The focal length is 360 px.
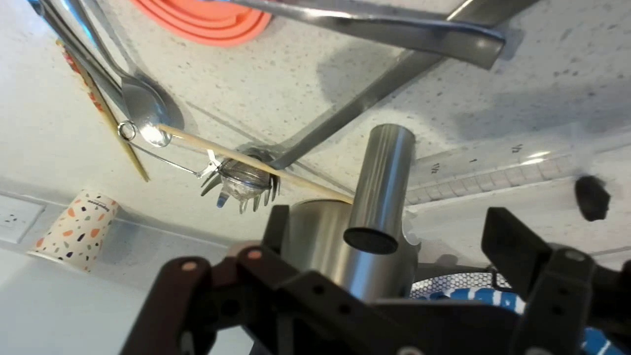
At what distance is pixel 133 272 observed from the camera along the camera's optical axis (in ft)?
2.038

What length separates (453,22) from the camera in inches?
6.26

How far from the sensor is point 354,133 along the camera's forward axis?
0.260 m

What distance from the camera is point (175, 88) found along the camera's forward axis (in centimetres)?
27.1

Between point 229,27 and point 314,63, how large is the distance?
0.167 ft

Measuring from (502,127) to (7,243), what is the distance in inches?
32.42

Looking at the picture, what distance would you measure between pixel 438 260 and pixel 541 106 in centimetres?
26.2

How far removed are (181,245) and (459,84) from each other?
1.840 ft

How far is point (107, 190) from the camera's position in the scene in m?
0.535

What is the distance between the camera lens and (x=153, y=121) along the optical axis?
0.293 meters

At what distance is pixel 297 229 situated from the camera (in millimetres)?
366

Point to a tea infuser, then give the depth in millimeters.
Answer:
[244, 173], 296 millimeters

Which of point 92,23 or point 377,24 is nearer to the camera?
point 377,24

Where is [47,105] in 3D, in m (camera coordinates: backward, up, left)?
(-0.349, 0.071, 0.260)

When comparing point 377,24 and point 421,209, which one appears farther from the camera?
point 421,209

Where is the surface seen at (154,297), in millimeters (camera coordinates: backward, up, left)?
(-94, -31, 43)

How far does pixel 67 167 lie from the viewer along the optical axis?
1.605 ft

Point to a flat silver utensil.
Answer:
(345, 113)

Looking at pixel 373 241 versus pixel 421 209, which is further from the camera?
pixel 421 209
